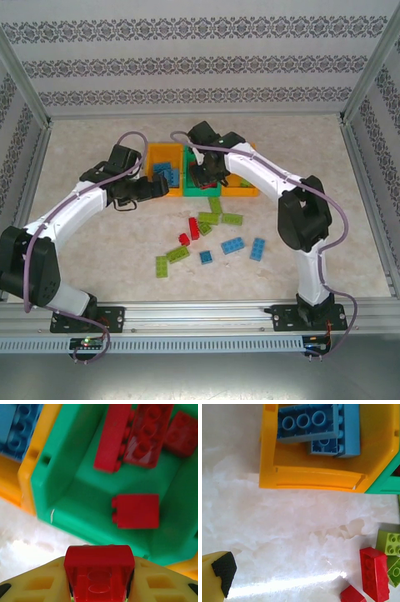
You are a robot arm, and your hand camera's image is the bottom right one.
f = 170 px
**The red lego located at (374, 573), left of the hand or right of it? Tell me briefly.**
Right.

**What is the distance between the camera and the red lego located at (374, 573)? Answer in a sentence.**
I'd say 8.6 inches.

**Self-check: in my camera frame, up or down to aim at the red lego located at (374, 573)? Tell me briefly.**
Down, in its own frame.

